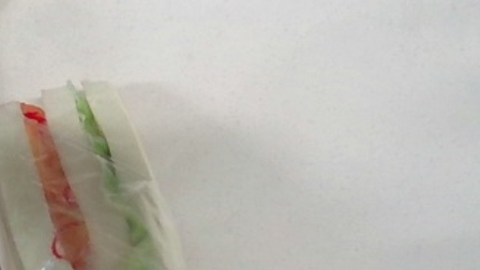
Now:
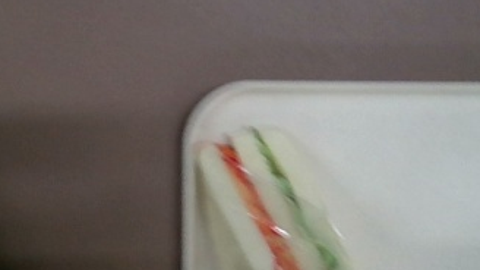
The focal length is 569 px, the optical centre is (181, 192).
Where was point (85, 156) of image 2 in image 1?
out of view
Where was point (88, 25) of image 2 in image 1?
out of view
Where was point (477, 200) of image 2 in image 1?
[367, 94]
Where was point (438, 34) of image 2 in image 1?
out of view
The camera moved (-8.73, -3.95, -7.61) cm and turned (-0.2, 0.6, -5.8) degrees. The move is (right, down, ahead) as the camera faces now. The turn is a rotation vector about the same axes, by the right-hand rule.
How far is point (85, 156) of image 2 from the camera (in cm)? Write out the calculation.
Match in image 1: out of view, so can't triangulate
Depth by eye ≈ 31.0 cm
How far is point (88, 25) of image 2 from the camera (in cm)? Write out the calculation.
Match in image 1: out of view, so can't triangulate
Depth by eye ≈ 29.2 cm
